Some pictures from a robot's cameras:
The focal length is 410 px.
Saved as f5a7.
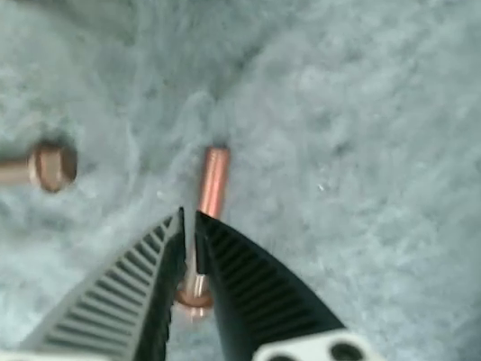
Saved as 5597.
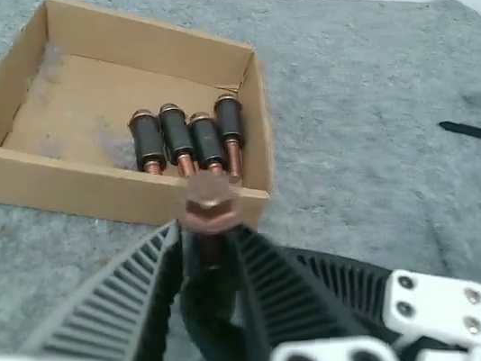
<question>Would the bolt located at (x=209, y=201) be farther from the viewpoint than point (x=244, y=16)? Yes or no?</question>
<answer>No</answer>
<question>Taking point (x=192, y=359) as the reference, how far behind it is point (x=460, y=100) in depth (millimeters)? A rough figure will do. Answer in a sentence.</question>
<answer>The range offset of point (x=460, y=100) beyond point (x=192, y=359) is 228 millimeters.</answer>
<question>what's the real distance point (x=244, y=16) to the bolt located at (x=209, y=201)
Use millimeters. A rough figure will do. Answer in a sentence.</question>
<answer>The bolt located at (x=209, y=201) lies at a distance from point (x=244, y=16) of about 366 millimeters.</answer>
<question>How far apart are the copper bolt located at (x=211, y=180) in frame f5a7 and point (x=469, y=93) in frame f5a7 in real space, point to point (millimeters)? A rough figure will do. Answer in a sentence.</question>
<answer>A string stretched from the copper bolt located at (x=211, y=180) in frame f5a7 to point (x=469, y=93) in frame f5a7 would measure 92 millimeters.</answer>
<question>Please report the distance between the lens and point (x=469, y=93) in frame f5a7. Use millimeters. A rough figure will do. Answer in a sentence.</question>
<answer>In camera coordinates, point (x=469, y=93) in frame f5a7 has a depth of 138 millimeters.</answer>
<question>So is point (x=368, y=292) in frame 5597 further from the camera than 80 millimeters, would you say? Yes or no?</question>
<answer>Yes</answer>
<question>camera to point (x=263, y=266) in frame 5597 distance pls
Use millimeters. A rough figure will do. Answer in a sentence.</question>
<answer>Point (x=263, y=266) in frame 5597 is at a depth of 101 millimeters.</answer>
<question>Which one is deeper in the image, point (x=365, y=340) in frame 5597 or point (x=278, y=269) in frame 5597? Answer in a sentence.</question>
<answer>In terms of distance to the camera, between point (x=278, y=269) in frame 5597 and point (x=365, y=340) in frame 5597 the larger belongs to point (x=278, y=269) in frame 5597.</answer>
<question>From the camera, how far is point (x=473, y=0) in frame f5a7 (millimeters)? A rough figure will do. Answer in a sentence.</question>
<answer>Seen from the camera, point (x=473, y=0) in frame f5a7 lies at a depth of 126 millimeters.</answer>
